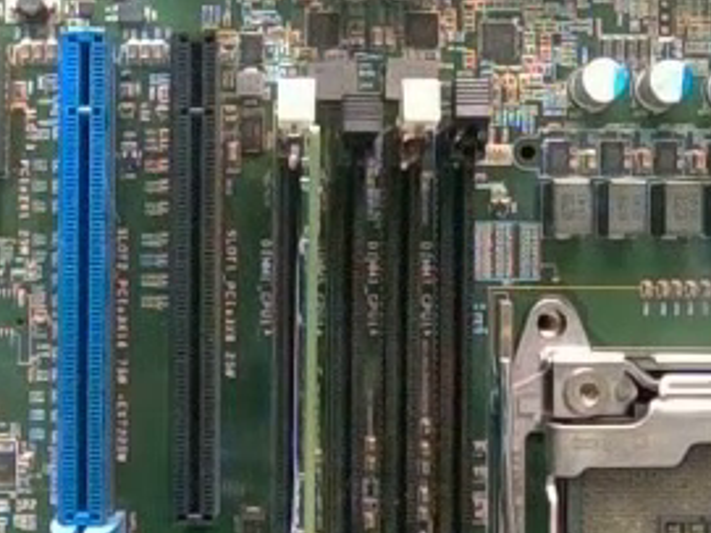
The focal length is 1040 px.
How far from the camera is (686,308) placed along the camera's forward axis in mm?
207

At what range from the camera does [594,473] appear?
0.661 feet

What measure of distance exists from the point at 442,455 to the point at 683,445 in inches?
1.75

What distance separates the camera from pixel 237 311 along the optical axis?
0.652 ft

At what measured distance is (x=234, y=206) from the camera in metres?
0.199

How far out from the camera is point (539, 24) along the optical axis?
20.5 centimetres

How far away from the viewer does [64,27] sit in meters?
0.196

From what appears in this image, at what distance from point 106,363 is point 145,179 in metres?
0.036

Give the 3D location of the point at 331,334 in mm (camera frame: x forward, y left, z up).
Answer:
(199, 5, -13)

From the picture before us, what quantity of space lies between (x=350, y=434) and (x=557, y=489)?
41mm

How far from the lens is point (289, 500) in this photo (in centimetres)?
19.8

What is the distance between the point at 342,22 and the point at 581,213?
59 millimetres

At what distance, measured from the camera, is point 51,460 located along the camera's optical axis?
0.195m

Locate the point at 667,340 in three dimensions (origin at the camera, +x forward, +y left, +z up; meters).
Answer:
(0.206, -0.060, -0.014)

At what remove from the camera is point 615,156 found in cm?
20.6

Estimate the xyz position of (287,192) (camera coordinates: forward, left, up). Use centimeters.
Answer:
(19.8, 1.3, 1.4)

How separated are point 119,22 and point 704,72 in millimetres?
114

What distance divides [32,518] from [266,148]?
8.5cm
